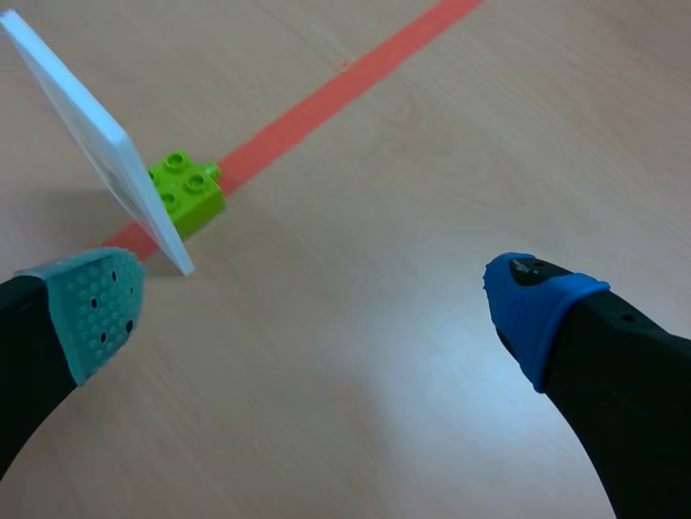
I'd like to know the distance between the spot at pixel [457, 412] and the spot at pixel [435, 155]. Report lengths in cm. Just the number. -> 13.9
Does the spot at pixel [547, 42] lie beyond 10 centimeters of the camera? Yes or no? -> Yes
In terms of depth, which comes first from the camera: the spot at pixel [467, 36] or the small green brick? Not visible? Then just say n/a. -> small green brick
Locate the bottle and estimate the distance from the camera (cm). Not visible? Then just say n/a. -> n/a
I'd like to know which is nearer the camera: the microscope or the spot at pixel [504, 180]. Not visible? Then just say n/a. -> n/a
